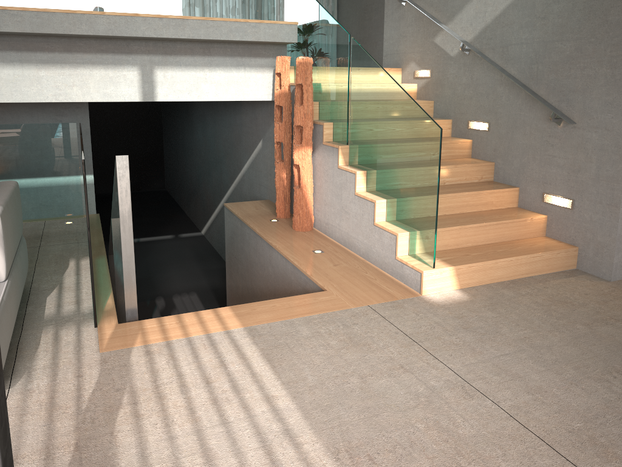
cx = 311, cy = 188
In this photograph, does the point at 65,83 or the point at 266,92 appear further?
the point at 266,92

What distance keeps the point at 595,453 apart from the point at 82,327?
2636 millimetres

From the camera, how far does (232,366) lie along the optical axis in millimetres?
2689

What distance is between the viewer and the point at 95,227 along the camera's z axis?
5.19m

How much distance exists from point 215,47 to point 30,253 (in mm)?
2516

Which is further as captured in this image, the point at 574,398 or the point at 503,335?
the point at 503,335

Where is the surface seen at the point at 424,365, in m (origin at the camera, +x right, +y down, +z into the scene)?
(0.57, 0.89, 2.71)

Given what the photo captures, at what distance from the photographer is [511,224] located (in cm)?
423

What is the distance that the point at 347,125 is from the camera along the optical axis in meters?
4.63

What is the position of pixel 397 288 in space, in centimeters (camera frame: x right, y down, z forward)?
(60, 69, 372)

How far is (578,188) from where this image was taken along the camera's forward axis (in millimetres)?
4077

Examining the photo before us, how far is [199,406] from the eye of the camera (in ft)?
7.73

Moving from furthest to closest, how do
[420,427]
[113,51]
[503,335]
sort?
1. [113,51]
2. [503,335]
3. [420,427]

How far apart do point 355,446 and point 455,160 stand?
133 inches

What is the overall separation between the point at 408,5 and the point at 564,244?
3.17 meters

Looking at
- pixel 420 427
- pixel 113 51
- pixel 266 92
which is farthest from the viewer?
pixel 266 92

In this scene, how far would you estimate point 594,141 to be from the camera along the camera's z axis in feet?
12.9

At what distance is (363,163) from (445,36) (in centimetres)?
189

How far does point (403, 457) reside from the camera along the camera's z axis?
2045mm

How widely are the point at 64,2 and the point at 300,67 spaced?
6.89 ft

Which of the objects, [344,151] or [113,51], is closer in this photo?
[344,151]

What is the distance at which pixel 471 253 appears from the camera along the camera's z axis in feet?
12.9

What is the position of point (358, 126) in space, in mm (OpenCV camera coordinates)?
(390, -510, 4450)
